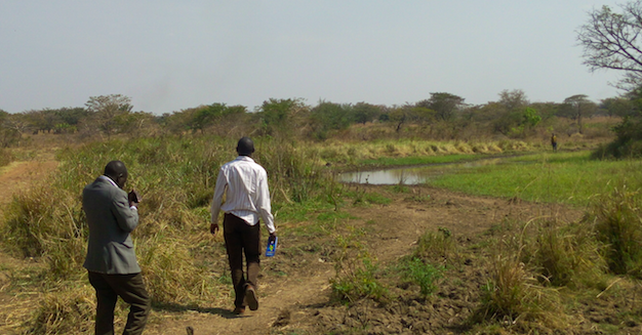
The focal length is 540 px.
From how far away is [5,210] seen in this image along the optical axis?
8.93 meters

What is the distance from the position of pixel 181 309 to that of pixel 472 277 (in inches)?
126

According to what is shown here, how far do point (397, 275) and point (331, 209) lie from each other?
522 cm

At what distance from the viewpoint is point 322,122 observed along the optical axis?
4038 centimetres

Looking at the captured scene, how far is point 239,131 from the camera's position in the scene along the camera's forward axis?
628 inches

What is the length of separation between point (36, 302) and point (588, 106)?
251ft

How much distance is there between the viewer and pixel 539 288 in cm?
470

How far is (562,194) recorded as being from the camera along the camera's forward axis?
1131 cm

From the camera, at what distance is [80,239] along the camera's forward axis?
722 cm

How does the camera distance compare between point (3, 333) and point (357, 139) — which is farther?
point (357, 139)

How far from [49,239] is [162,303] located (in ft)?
8.48

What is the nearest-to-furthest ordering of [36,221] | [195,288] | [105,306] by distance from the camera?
[105,306] < [195,288] < [36,221]

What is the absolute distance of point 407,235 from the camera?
31.0 ft

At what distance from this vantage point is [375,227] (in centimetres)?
1009

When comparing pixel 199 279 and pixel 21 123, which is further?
pixel 21 123

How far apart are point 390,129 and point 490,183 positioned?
32234mm

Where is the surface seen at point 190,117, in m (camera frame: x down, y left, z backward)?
(-2.75, 7.07, -29.59)

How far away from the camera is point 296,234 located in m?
9.55

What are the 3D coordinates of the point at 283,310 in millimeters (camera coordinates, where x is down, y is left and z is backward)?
(1398, 358, -5324)

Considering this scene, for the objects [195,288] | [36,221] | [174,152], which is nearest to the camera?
[195,288]

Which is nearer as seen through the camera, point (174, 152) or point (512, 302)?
point (512, 302)

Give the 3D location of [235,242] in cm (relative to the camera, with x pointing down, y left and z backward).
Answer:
(76, 87, -558)

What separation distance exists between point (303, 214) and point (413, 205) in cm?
306
